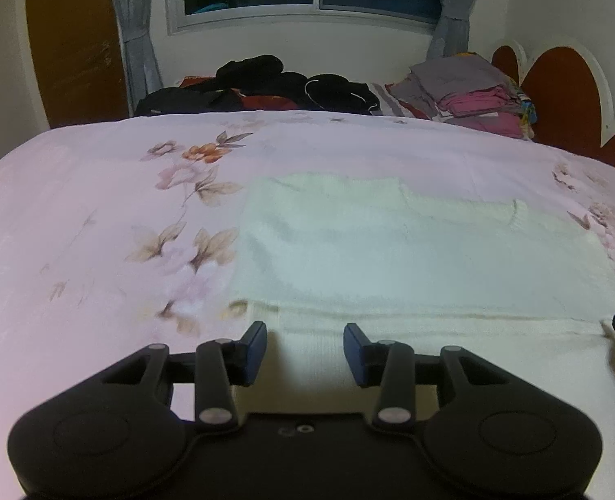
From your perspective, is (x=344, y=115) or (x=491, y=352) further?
(x=344, y=115)

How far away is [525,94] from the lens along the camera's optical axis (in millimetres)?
1071

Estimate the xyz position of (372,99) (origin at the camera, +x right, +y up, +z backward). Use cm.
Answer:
(28.4, 66.1, -119.3)

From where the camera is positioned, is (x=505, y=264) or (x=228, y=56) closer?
(x=505, y=264)

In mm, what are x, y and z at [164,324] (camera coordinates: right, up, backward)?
(-97, -50, -184)

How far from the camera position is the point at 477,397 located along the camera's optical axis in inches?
2.37

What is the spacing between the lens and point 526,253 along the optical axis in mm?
238

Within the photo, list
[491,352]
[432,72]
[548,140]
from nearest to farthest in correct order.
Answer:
[491,352], [548,140], [432,72]

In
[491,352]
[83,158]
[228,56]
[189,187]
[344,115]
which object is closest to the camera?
[491,352]

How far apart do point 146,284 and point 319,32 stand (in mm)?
1799

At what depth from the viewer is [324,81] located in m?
1.05

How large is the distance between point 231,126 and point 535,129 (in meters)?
1.51

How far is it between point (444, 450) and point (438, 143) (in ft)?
1.39

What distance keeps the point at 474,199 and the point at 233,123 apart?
0.33 meters

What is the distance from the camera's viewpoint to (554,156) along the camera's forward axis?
1.392ft

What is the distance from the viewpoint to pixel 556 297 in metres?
0.20

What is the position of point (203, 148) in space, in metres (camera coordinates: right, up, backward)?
(-0.129, 0.127, -0.346)

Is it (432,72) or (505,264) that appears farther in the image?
(432,72)

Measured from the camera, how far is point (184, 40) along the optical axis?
139.0cm

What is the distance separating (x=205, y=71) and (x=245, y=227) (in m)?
1.77

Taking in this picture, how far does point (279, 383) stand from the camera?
0.526 ft

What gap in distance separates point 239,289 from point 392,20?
1.92 m

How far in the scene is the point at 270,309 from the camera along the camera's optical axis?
0.642 ft
